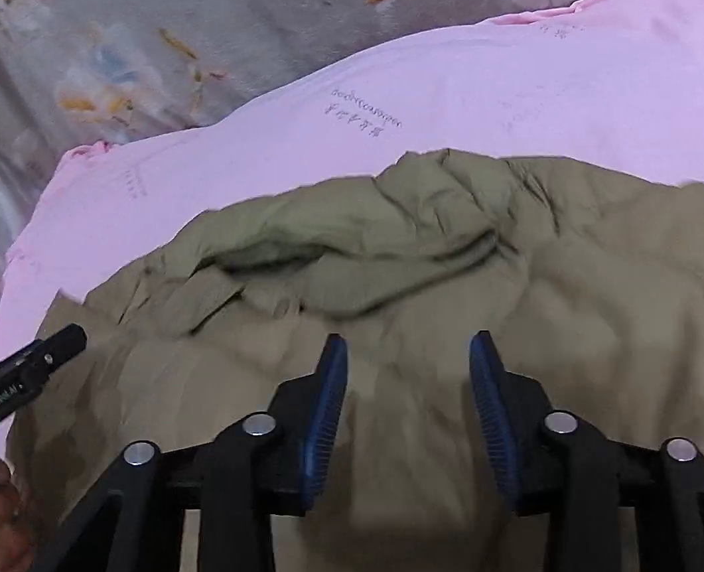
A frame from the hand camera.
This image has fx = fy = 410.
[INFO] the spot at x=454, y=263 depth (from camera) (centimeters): 17.9
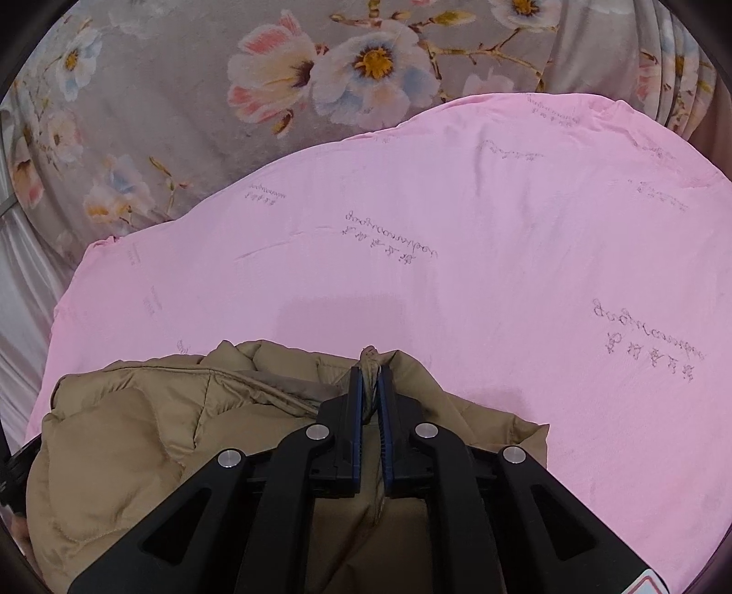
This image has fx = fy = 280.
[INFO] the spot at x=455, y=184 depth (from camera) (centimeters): 26.5
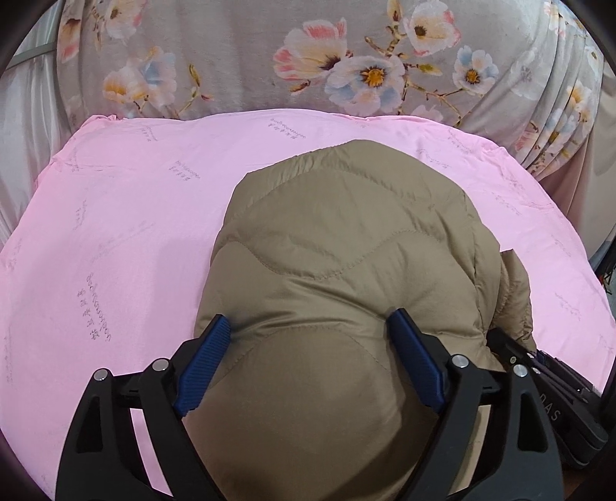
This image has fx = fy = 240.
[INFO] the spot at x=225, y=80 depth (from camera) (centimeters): 46.7
